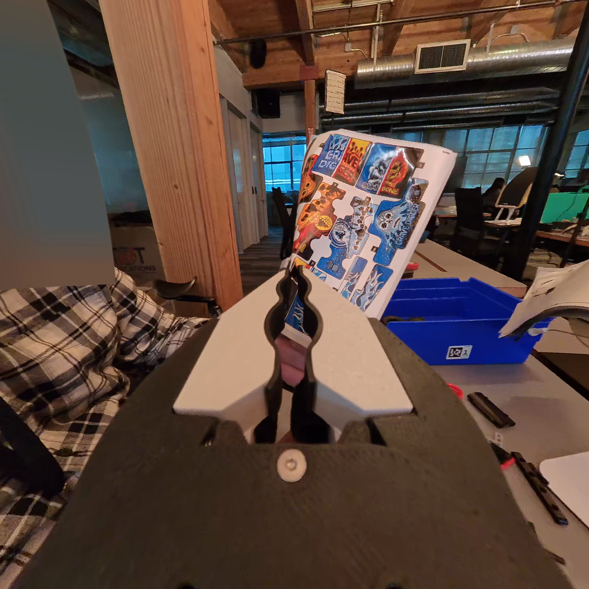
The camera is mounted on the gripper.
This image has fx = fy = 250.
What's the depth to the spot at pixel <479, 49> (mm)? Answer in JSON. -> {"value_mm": 3502}
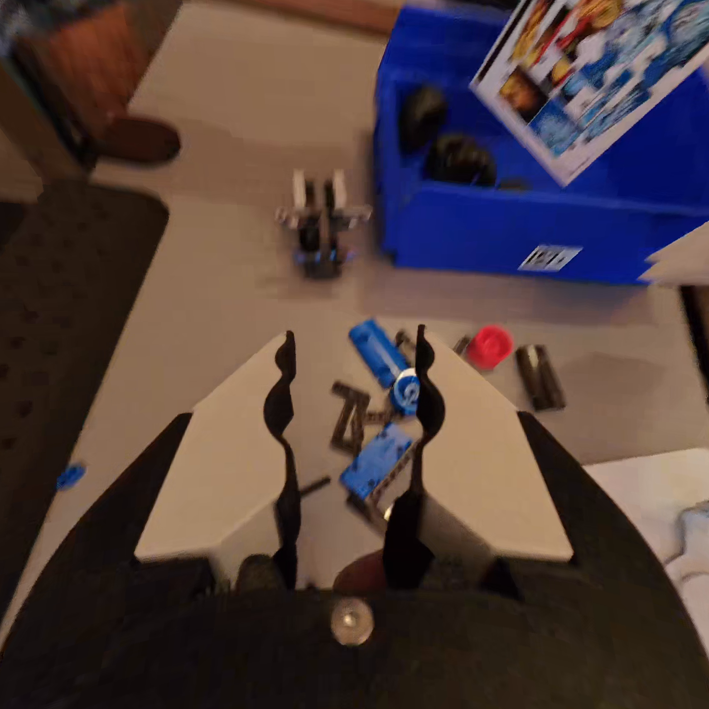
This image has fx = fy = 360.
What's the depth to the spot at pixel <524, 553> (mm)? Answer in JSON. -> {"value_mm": 60}
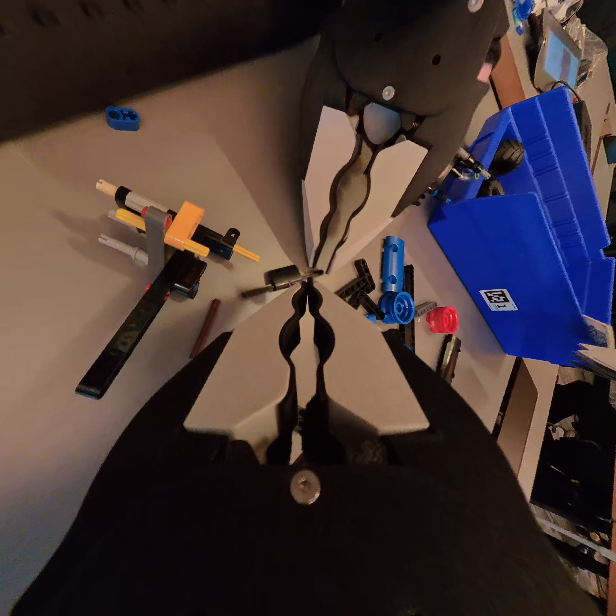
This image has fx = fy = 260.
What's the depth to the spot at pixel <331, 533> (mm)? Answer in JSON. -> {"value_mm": 43}
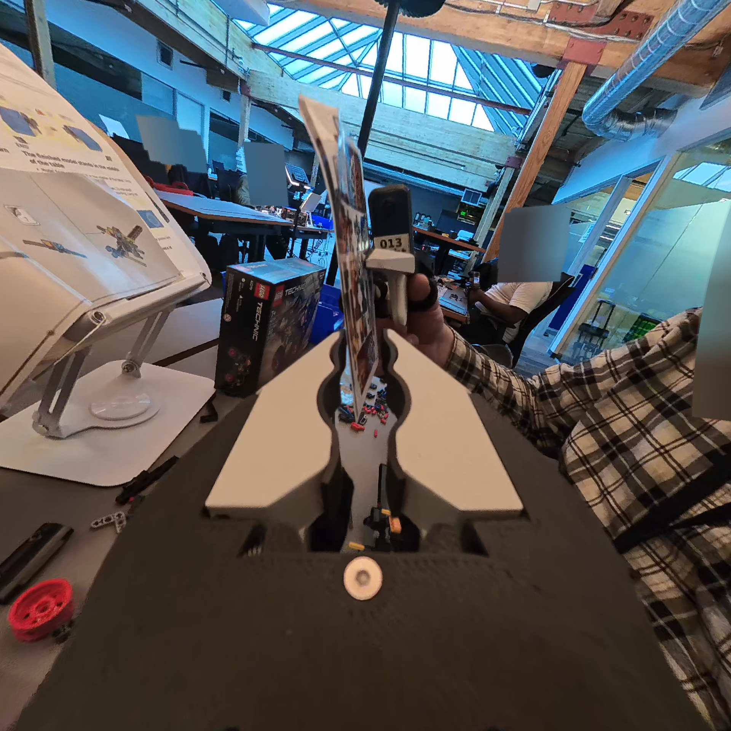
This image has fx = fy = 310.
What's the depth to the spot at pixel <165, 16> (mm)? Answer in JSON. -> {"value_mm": 4658}
